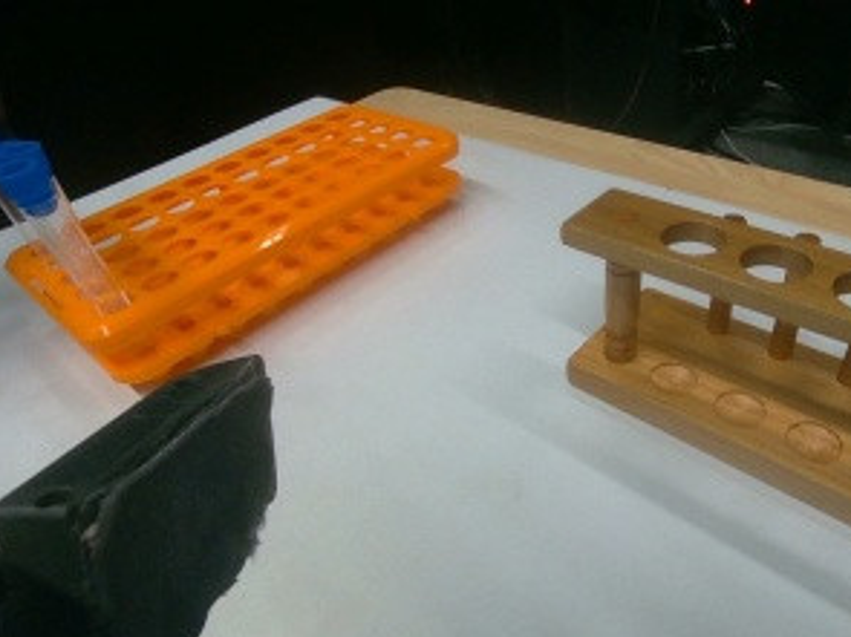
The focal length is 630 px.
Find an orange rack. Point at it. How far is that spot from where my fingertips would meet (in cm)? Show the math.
Where the fingertips would meet: pixel (561, 381), depth ~ 11.2 cm
Orange rack: pixel (217, 243), depth ~ 32.7 cm
Forward = object depth - fingertip depth = 32.7 - 11.2 = 21.5 cm
Right of the fingertips ~ -16.3 cm
Down from the fingertips ~ -6.0 cm
Distance = sqrt(forward**2 + right**2 + down**2) = sqrt(21.5**2 + (-16.3)**2 + (-6.0)**2) = 27.6 cm
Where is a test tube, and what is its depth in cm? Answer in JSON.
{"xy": [21, 177], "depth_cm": 24.1}
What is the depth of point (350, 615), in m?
0.218
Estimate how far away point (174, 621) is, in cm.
6.5
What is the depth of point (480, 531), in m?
0.237
